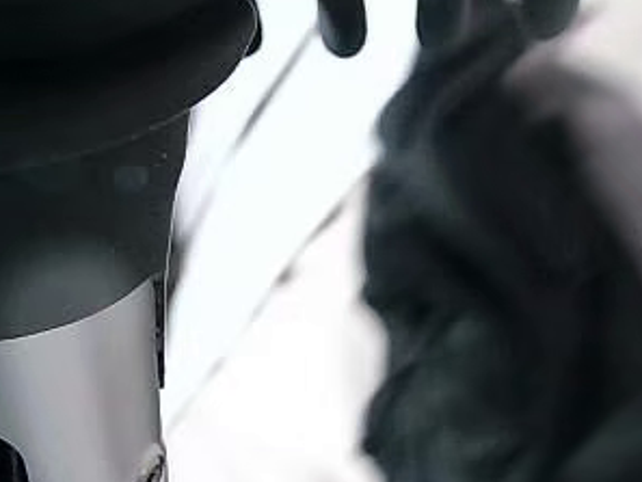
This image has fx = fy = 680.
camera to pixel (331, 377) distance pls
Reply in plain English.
47.3 centimetres from the camera.

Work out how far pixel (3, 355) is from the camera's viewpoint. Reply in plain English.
It's roughly 6.8 centimetres from the lens.

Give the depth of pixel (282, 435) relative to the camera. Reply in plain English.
It's about 50.4 centimetres away.

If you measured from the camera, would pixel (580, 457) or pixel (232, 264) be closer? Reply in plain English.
Pixel (580, 457) is the nearer one.

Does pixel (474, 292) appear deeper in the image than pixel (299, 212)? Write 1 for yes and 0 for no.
0

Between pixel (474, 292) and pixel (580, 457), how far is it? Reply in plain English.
It's about 9.2 centimetres.

